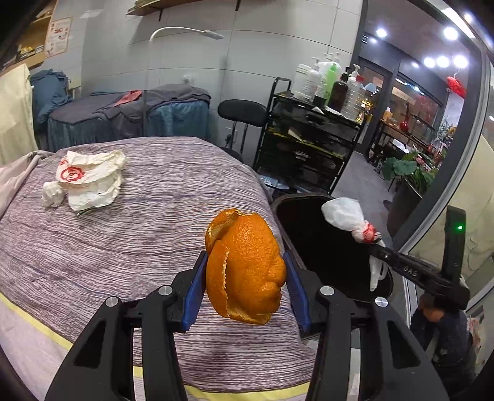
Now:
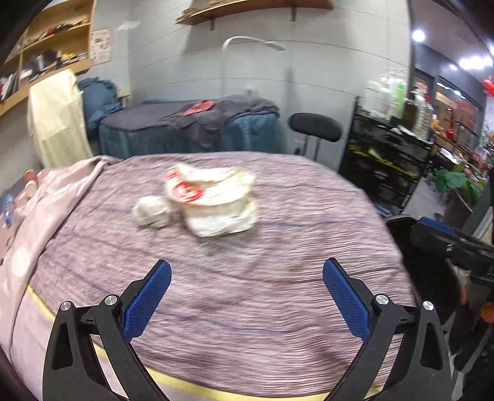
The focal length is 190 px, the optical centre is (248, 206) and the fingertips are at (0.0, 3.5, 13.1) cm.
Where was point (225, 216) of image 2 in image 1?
[93, 193]
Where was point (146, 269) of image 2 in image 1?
[42, 240]
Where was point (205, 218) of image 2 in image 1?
[79, 195]
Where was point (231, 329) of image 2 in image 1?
[85, 290]
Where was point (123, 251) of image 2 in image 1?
[33, 228]
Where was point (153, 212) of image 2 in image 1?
[51, 194]
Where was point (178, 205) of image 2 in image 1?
[65, 186]
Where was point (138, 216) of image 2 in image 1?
[44, 199]
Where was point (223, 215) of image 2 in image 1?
[92, 192]
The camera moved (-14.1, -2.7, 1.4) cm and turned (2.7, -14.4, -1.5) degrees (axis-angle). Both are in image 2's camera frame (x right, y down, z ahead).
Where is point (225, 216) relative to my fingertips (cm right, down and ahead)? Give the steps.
Match in image 1: (93, 193)
Lens distortion: too large to triangulate
Estimated depth ~ 25.1 cm
Right of the camera = (x - centre x) * depth / focal length = (225 - 248) * 25.1 / 190 = -3.0 cm
Down from the camera = (y - centre y) * depth / focal length = (216 - 206) * 25.1 / 190 = 1.3 cm
From the fingertips = (right, down, depth) - fingertips = (-3.0, 1.3, 25.1) - (0.0, 3.5, 13.1) = (-3.0, -2.2, 12.0) cm
Would the fingertips close on that exact spot? no
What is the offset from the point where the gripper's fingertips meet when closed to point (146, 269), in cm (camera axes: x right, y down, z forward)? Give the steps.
Match in image 1: (42, 240)
Lens distortion: too large to triangulate
Estimated depth ~ 20.8 cm
Right of the camera ~ -12.9 cm
Down from the camera ~ 8.0 cm
From the fingertips = (right, down, depth) - fingertips = (-12.9, 8.0, 20.8) - (0.0, 3.5, 13.1) = (-12.9, 4.5, 7.7) cm
Would the fingertips close on that exact spot? no
